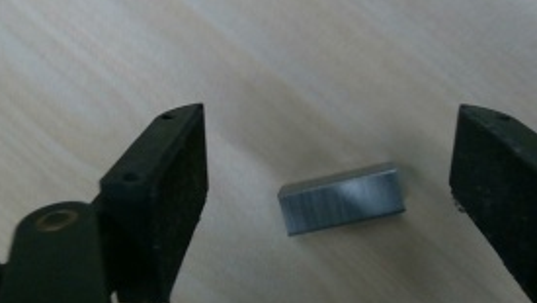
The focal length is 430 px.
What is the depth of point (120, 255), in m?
0.07
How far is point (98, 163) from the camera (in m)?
0.14
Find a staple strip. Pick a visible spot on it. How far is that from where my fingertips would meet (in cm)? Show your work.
Where the fingertips would meet: at (327, 132), depth ≈ 11.2 cm
Staple strip: at (342, 196), depth ≈ 11.9 cm
Ahead = object depth − fingertip depth = 11.9 − 11.2 = 0.7 cm
Right of the fingertips ≈ 0.5 cm
Down from the fingertips ≈ 1.9 cm
Total distance = √(ahead² + right² + down²) = √(0.7² + 0.5² + 1.9²) = 2.1 cm
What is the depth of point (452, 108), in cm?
12.6
